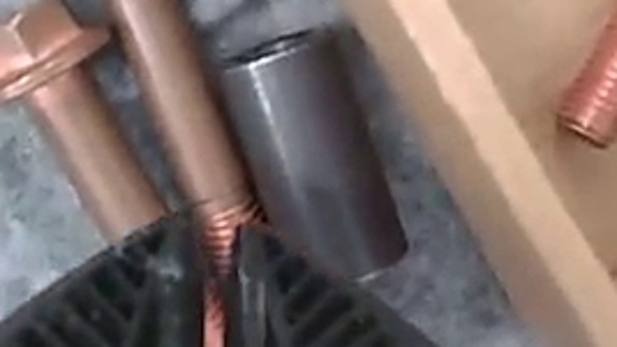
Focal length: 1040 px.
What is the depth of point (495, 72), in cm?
16.3
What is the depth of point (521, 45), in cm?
16.4
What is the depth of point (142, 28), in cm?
14.5
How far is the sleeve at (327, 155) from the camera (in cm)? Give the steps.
Physical size ≈ 1.8 cm
Edge pixels: (256, 181), (373, 140)
Size in the image = √((373 - 256)² + (181 - 140)²) = 124 px
Distance from the camera = focal length · physical size / size in the image = 1040 · 1.8 / 124 = 15.1 cm
